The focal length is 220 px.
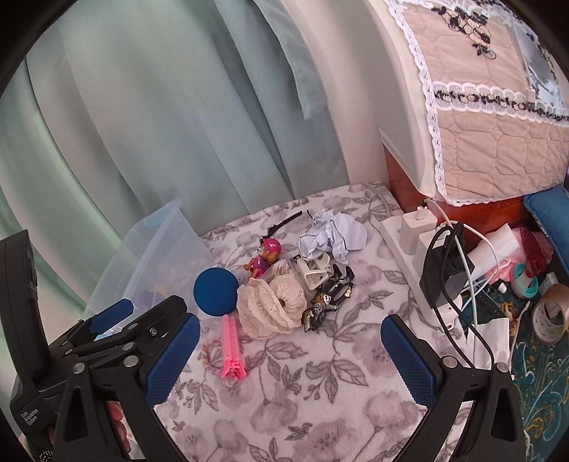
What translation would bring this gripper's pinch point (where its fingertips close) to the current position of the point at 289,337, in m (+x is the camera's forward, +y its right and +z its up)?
(0.162, 0.001, -0.086)

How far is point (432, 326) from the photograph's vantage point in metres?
0.215

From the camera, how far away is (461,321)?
7.85 inches

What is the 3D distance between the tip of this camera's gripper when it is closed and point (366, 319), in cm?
17.7

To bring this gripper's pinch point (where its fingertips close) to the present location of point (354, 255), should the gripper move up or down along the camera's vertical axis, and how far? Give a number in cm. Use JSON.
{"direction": "up", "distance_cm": 2.8}

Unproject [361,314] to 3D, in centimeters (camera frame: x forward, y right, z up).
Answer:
(27.2, 9.7, -8.5)

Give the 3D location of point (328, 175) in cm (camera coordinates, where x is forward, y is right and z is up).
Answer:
(46.0, 8.9, 16.8)

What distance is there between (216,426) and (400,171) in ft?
1.607

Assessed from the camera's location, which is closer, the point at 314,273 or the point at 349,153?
the point at 314,273

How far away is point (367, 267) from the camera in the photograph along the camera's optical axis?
0.317m

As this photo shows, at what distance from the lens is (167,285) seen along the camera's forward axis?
1.112ft

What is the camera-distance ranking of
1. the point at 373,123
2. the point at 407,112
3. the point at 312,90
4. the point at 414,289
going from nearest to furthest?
the point at 407,112 < the point at 414,289 < the point at 312,90 < the point at 373,123

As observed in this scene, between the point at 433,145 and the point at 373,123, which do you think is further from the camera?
the point at 373,123

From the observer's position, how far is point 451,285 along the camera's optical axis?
17.4 centimetres

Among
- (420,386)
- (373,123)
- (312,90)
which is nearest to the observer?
(420,386)

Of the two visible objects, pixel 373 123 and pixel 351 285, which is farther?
pixel 373 123

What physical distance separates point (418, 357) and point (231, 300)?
1.000 feet

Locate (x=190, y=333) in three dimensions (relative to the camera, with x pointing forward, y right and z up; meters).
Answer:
(0.094, -0.047, -0.040)

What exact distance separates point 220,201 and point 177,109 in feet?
0.808

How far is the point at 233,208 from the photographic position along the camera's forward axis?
0.520m

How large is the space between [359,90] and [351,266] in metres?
0.334

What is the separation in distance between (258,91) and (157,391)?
39.9 centimetres

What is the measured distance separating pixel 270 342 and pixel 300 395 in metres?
0.093

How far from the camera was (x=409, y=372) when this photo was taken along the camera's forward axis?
73 millimetres

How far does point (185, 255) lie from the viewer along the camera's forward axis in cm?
40.5

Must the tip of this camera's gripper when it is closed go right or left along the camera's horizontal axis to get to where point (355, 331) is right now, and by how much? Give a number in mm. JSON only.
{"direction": "right", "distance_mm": 86}

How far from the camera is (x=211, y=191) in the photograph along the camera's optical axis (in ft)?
1.568
